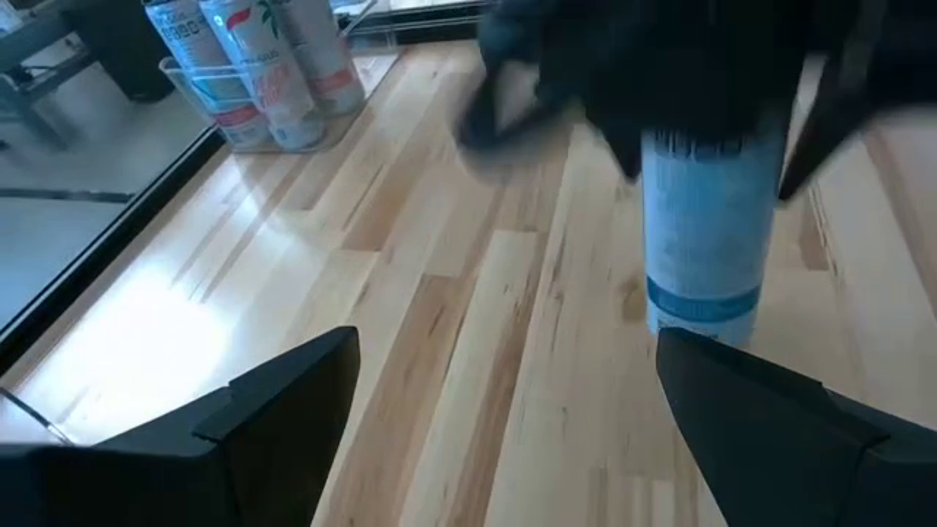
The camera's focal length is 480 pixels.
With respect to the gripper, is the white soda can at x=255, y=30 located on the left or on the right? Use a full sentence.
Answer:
The lateral correction needed for the white soda can at x=255, y=30 is to the left.
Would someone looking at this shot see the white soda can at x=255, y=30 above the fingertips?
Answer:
Yes.
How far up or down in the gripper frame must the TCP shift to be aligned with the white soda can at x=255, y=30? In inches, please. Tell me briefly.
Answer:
Move 4.4 in up.
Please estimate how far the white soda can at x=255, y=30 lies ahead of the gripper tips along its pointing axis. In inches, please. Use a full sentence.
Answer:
The forward offset of the white soda can at x=255, y=30 from the gripper's fingertips along the gripper's pointing direction is 14.8 in.
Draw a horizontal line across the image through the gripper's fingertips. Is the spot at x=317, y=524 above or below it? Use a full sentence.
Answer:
The spot at x=317, y=524 appears below the gripper's fingertips in the image.
